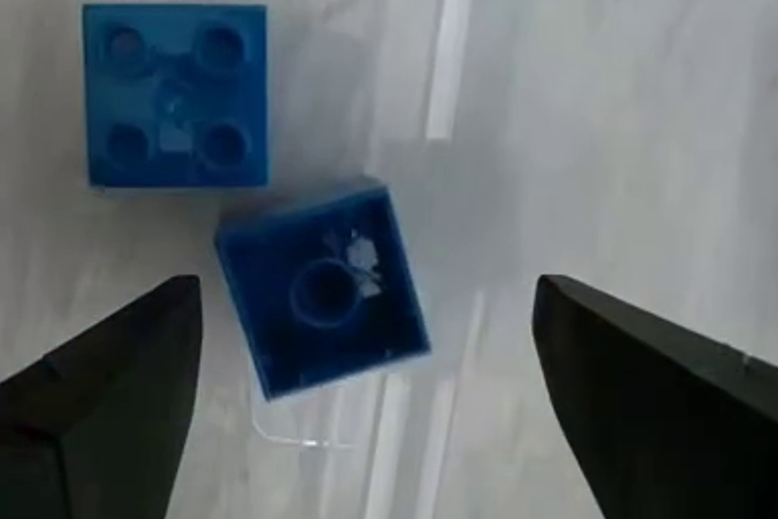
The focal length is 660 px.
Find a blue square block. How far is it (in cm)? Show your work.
Pixel: (174, 57)
Edge pixels: (175, 5), (175, 186)
Span in pixels = 186 − 5 = 181 px
Real span ≈ 3.2 cm
Distance = focal length × real span / span in pixels = 660 × 3.2 / 181 = 11.7 cm
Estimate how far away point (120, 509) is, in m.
0.074
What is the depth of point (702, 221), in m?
0.151
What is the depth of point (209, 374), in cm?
14.9
